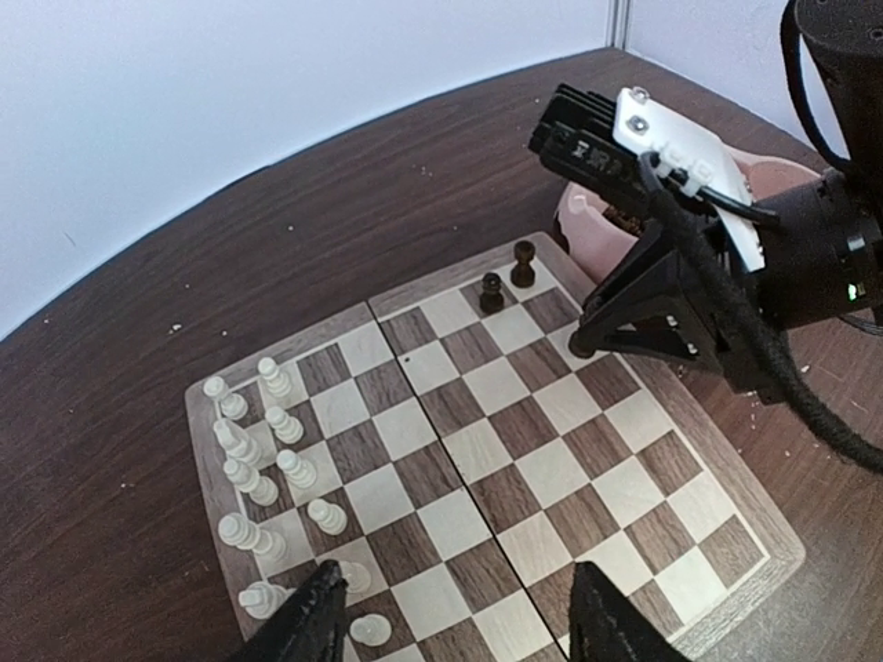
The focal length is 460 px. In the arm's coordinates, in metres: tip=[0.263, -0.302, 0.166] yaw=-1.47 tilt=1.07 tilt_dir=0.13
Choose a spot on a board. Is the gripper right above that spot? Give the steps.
Board: pixel (552, 476)
Spot straight below the gripper: (474, 618)
Gap right in the picture ~ 0.041 m
Gap up in the picture ~ 0.072 m
Picture right, in the arm's axes = (cos(yaw), sin(yaw)) = (cos(-1.47), sin(-1.47)) = (0.101, -0.995)
Picture up, in the arm's axes = (-sin(yaw), cos(yaw)) = (0.995, 0.101)
Move = gap right * picture right + gap up * picture up = 0.041 * (0.101, -0.995) + 0.072 * (0.995, 0.101) = (0.076, -0.034) m
Goal = tip + move = (0.263, -0.302) + (0.076, -0.034) = (0.339, -0.336) m
Distance to move = sqrt(0.076**2 + (-0.034)**2) = 0.083 m
Lined up (within 0.02 m)? 0.083 >= 0.02, so no
